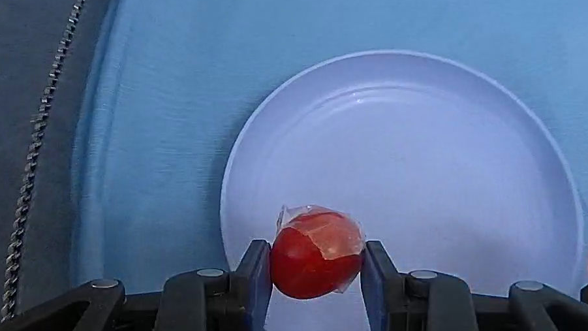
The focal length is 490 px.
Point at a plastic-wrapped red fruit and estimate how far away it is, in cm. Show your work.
Position in the image: (317, 252)
Endpoints: (308, 299), (325, 209)
Span in the image = √((325 - 308)² + (299 - 209)²) = 92 px
Physical span ≈ 2.9 cm
Distance from the camera = focal length · physical span / span in the image = 490 · 2.9 / 92 = 15.4 cm
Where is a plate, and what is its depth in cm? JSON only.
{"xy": [464, 104], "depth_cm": 29.5}
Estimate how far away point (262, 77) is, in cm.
30.9
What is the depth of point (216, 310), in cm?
10.1
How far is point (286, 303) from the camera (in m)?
0.23
